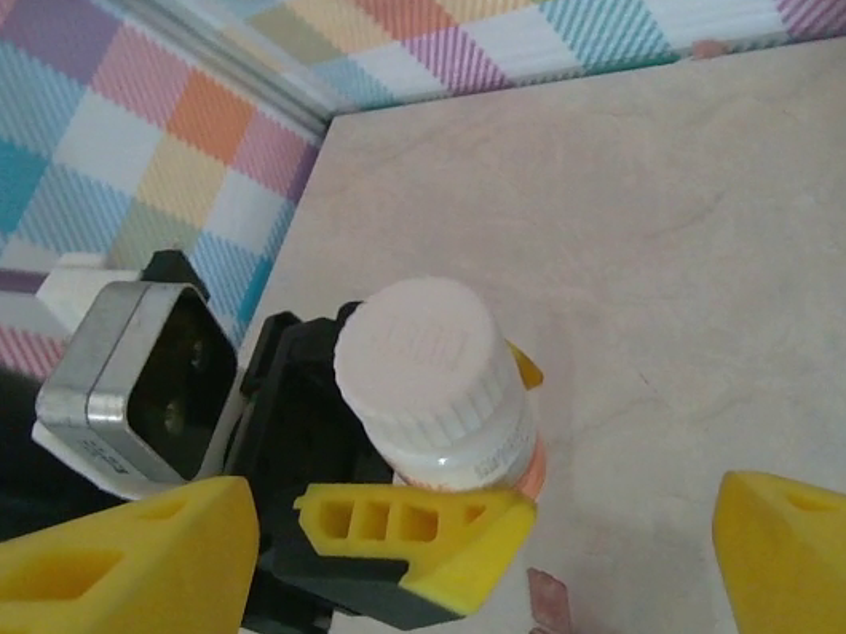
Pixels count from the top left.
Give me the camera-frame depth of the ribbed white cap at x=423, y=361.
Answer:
145 mm
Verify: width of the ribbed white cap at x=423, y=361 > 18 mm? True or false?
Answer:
true
